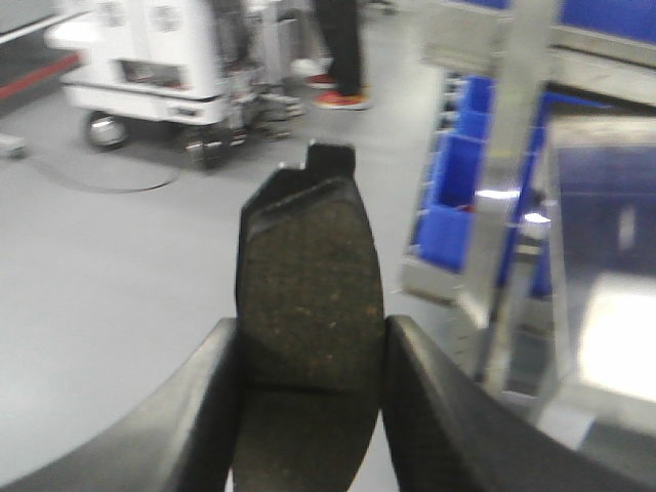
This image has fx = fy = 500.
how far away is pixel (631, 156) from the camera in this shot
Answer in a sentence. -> The distance from the camera to pixel (631, 156) is 0.607 metres.
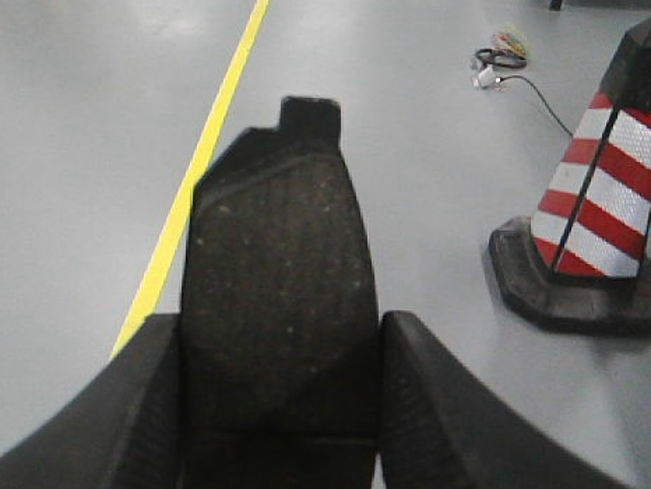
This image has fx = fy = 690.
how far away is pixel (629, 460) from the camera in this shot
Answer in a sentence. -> The distance from the camera to pixel (629, 460) is 1.361 metres.
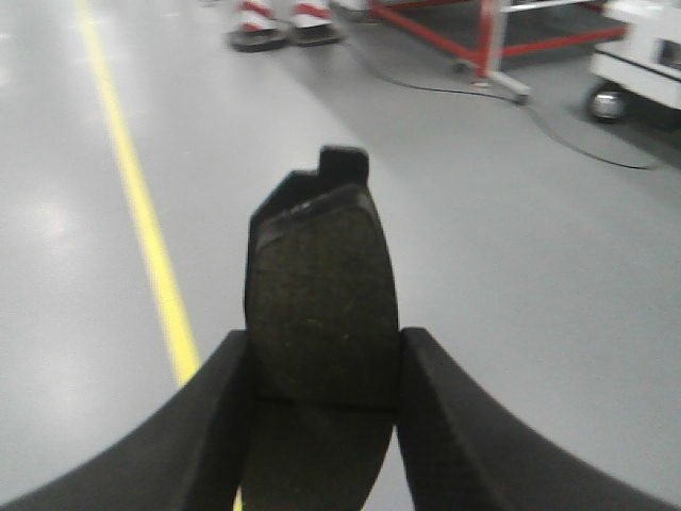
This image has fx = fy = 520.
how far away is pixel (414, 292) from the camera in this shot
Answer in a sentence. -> The distance from the camera to pixel (414, 292) is 1.585 metres.
